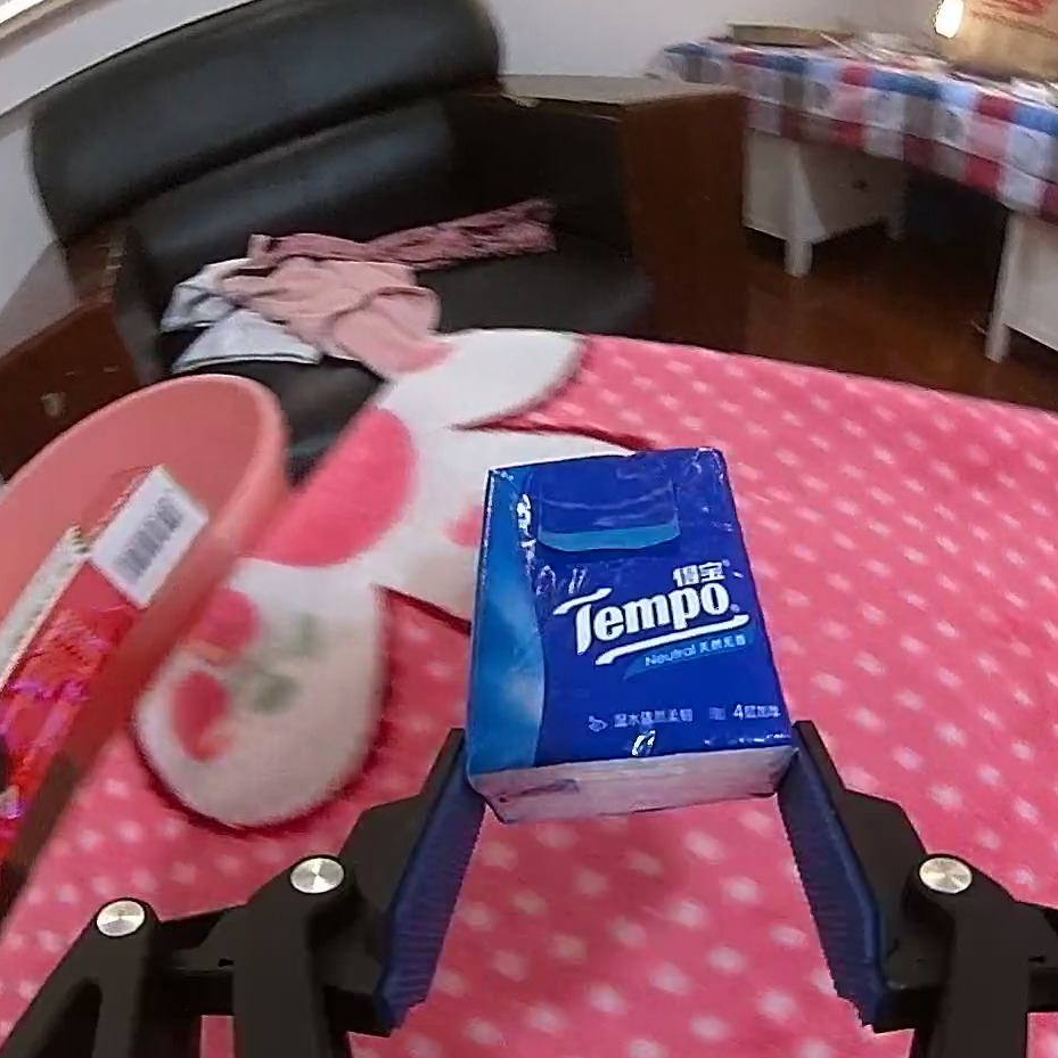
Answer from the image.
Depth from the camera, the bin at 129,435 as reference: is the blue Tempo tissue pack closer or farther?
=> Closer.
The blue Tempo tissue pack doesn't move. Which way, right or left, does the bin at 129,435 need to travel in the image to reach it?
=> Right.
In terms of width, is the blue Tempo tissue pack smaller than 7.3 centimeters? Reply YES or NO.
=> YES.
